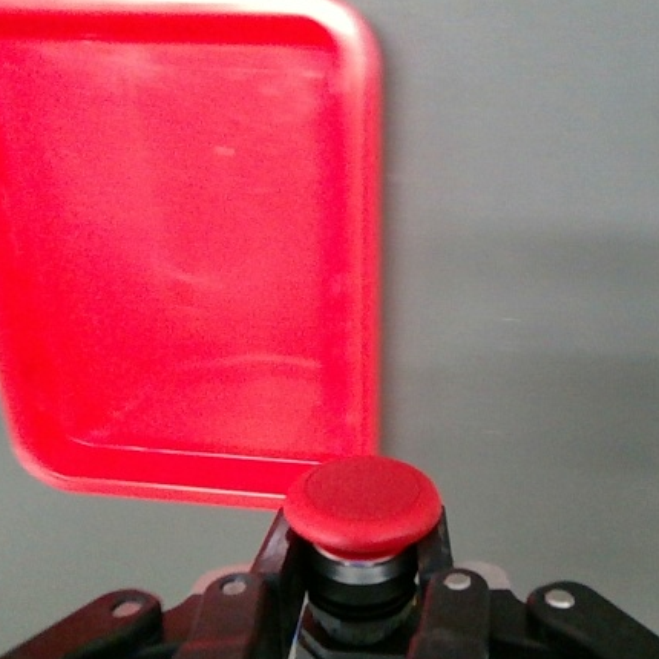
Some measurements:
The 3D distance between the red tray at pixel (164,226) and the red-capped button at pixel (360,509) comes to 31.0 cm.
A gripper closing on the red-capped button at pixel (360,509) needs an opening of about 3.8 cm.
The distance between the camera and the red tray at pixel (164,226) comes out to 38.6 cm.
